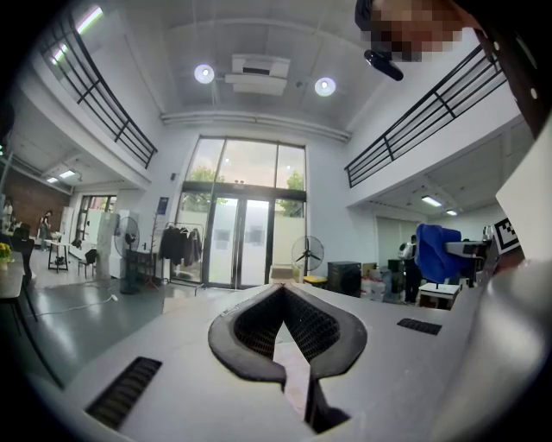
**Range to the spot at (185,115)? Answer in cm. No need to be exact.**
272

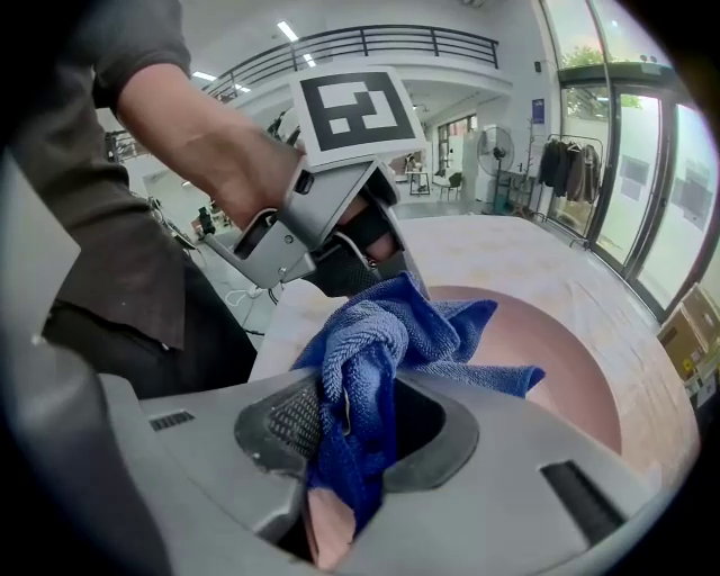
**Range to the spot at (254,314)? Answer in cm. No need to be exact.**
144

